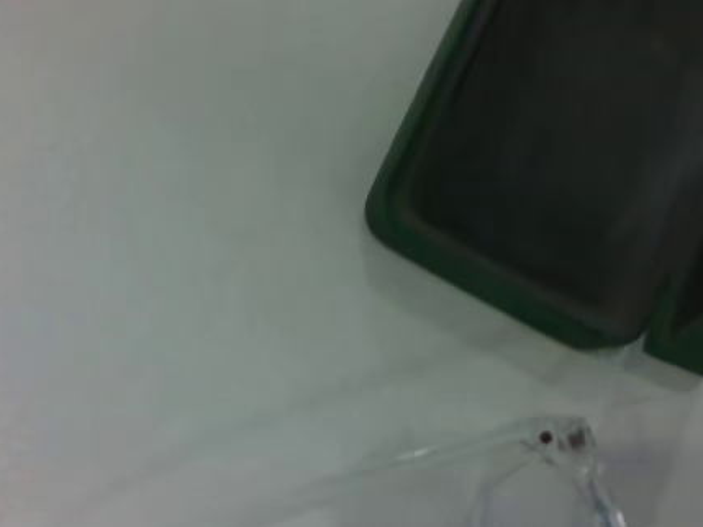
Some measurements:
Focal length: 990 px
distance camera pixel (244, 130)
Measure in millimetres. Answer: From where the picture was taken, pixel (244, 130) is about 215 mm away.
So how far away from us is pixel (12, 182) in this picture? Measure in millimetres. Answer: The estimated depth of pixel (12, 182) from the camera is 200 mm.
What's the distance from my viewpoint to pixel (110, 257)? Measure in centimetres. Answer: Looking through the camera, pixel (110, 257) is about 20.2 cm away.
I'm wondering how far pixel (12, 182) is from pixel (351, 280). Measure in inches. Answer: Taking depth into account, pixel (351, 280) and pixel (12, 182) are 2.8 in apart.
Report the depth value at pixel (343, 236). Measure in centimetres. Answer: Pixel (343, 236) is at a depth of 21.5 cm.
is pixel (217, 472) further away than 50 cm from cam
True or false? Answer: False
